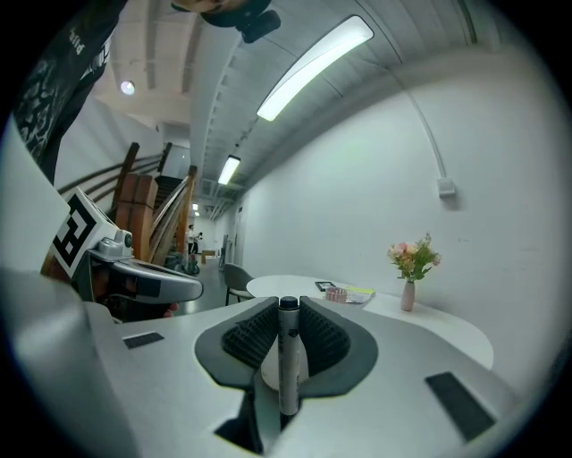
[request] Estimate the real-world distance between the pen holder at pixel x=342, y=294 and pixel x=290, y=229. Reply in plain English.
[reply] That's roughly 3.7 feet.
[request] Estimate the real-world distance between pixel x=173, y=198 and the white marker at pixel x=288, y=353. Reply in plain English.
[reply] That's roughly 5.9 feet.
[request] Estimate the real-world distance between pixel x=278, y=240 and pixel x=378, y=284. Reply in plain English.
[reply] That's roughly 4.1 feet.
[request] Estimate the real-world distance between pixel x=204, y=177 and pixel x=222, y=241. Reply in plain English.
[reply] That's roughly 7.1 feet.
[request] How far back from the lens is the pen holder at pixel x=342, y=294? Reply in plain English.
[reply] The camera is 1.5 feet from the pen holder at pixel x=342, y=294.
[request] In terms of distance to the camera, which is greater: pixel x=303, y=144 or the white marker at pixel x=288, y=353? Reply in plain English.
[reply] Pixel x=303, y=144, I'd say.
